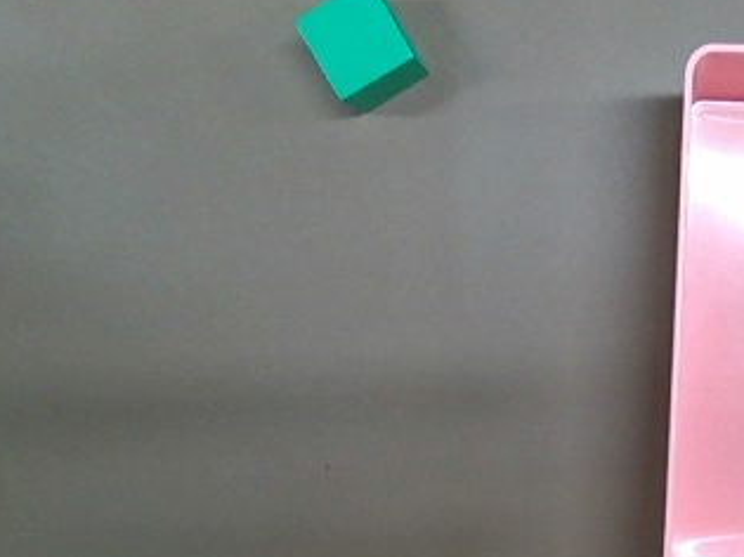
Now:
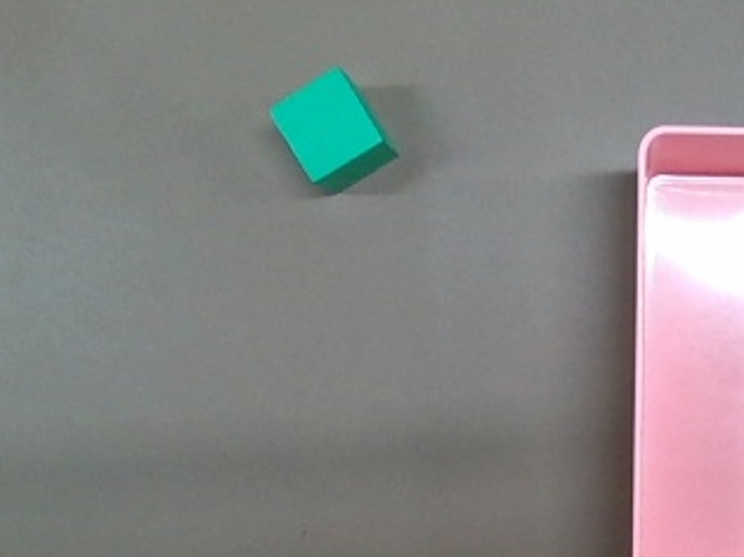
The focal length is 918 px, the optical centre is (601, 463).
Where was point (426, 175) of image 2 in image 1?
[458, 96]
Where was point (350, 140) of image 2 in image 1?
[380, 56]
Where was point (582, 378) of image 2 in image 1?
[615, 314]
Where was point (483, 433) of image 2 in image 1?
[512, 368]
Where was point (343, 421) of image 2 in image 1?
[369, 353]
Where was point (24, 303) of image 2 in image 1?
[40, 224]
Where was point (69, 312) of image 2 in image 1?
[87, 234]
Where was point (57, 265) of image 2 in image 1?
[74, 185]
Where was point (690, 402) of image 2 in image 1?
[727, 341]
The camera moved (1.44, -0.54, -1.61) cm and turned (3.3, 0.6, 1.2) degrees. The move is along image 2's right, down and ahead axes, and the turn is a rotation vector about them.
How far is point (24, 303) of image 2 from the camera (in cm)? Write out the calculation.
In image 1: (40, 224)
Lens distortion: small
Without the rotation = (40, 224) rotated by (-3.3, -0.6, -1.2) degrees = (30, 290)
Shift in y = 290 − 303 = -13 px
Pixels from centre = 290 − 463 = -173 px
Depth = (focal length × move down − pixels from centre × move ahead) ÷ shift = (918 × (-0.54) − (-173) × (-1.61)) ÷ (-13) = (-495.72 − 278.53) ÷ (-13) = -774.25 ÷ (-13) = 59.6 cm
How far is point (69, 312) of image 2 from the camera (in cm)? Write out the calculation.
In image 1: (87, 234)
Lens distortion: small
Without the rotation = (87, 234) rotated by (-3.3, -0.6, -1.2) degrees = (77, 299)
Shift in y = 299 − 312 = -13 px
Pixels from centre = 299 − 463 = -164 px
Depth = (focal length × move down − pixels from centre × move ahead) ÷ shift = (918 × (-0.54) − (-164) × (-1.61)) ÷ (-13) = (-495.72 − 264.04) ÷ (-13) = -759.76 ÷ (-13) = 58.4 cm
